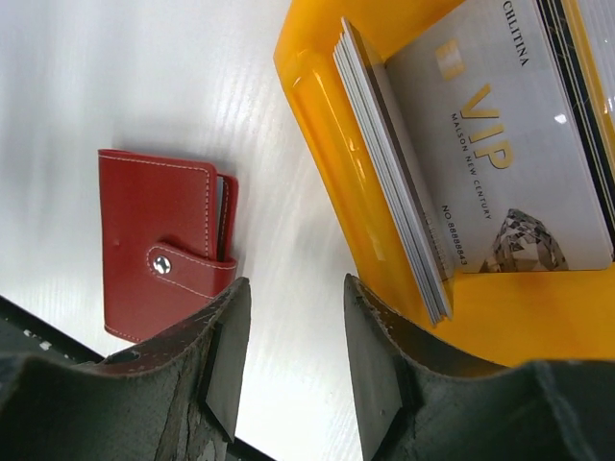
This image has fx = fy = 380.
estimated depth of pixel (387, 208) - 4.6 in
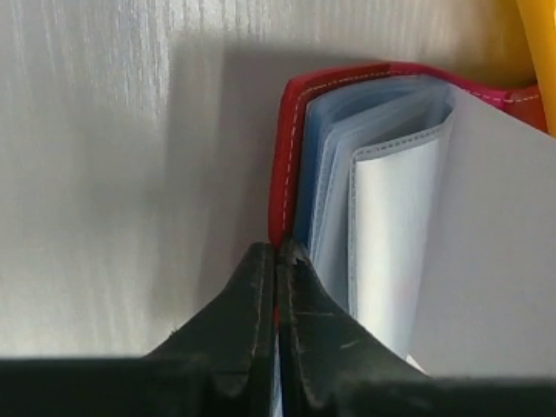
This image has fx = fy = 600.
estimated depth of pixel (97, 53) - 5.3 in
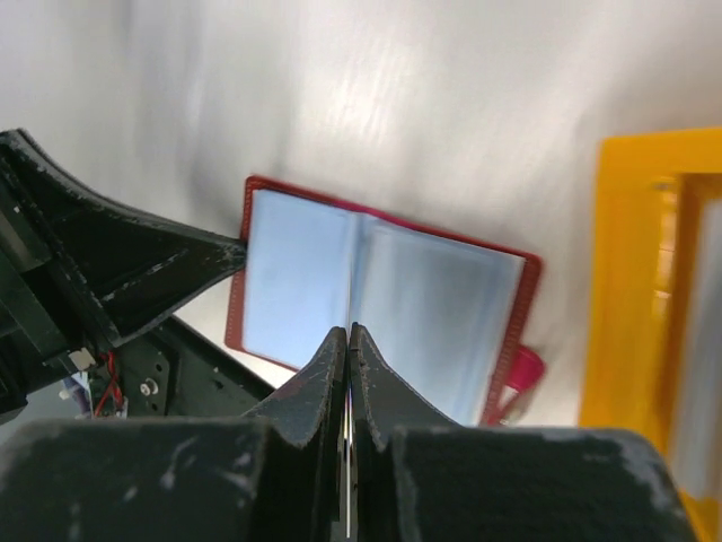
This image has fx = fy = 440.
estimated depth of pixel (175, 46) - 9.7 in
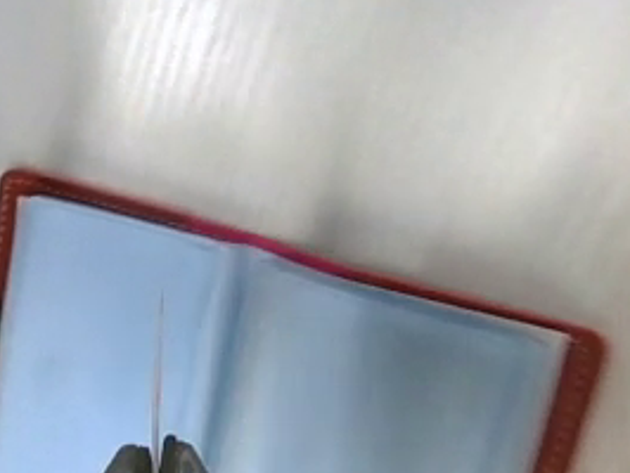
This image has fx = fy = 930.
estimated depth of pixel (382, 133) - 8.4 in
